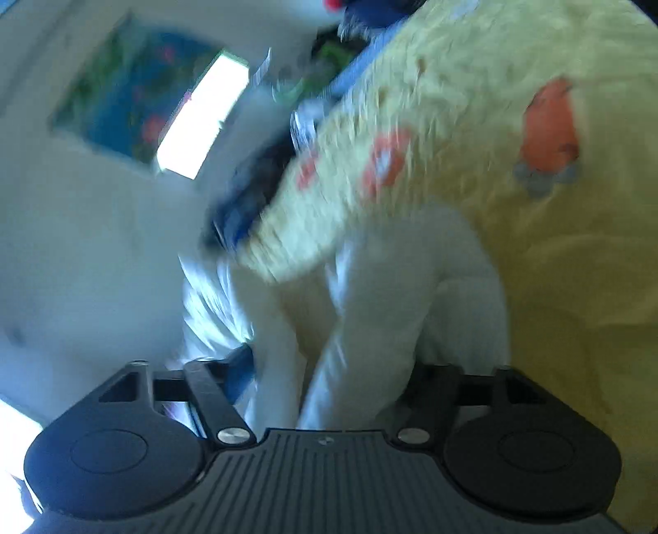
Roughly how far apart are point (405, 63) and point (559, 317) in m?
0.43

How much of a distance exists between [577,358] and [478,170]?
141 millimetres

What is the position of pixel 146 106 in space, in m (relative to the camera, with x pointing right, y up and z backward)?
(-1.388, 1.316, -1.813)

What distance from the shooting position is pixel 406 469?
0.155 feet

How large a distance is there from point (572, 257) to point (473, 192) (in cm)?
9.0

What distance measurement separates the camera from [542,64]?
0.14 metres

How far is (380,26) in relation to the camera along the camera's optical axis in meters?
0.98

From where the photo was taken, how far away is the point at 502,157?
16.6 centimetres

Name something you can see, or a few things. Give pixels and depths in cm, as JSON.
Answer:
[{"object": "yellow cover", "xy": [535, 267], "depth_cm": 12.5}]

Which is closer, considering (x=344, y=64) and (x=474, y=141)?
(x=474, y=141)

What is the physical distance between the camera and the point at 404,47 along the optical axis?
0.40 metres

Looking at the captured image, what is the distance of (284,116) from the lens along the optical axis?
221.2cm

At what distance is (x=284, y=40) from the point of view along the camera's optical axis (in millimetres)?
2094

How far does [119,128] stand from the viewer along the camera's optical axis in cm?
176.4

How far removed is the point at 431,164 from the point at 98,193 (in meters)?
2.45

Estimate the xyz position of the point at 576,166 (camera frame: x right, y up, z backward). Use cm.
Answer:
(13.2, 5.8, -11.3)

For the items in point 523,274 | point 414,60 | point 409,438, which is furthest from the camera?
point 414,60

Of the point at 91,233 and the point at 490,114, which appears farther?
the point at 91,233
